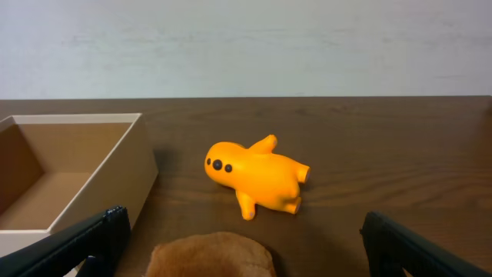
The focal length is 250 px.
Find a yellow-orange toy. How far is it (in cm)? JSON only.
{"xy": [264, 174], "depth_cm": 28.9}
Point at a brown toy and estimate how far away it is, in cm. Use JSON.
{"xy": [219, 254], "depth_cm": 17.8}
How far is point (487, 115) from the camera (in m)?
0.508
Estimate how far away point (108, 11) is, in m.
0.523
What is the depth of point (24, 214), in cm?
31.9
